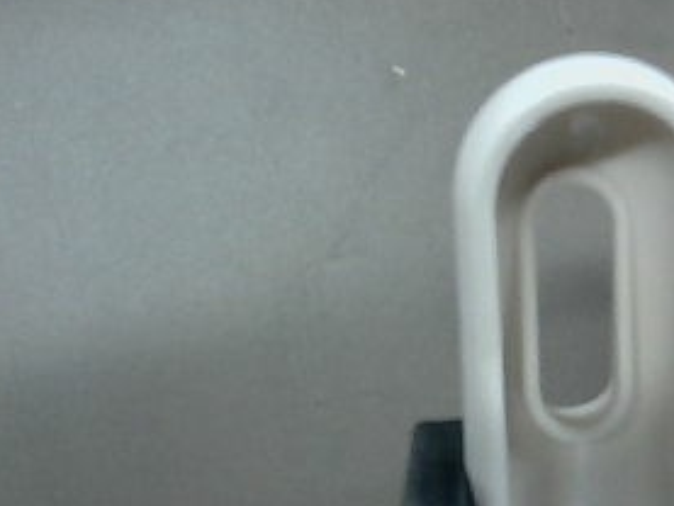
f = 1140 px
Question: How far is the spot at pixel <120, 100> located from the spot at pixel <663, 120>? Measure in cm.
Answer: Straight line: 14.1cm.

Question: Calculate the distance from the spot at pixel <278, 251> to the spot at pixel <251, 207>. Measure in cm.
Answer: I get 1.1cm.

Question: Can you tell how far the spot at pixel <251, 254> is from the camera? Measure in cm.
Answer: Approximately 24.5cm.

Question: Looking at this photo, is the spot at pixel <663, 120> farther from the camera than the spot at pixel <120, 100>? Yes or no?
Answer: No.

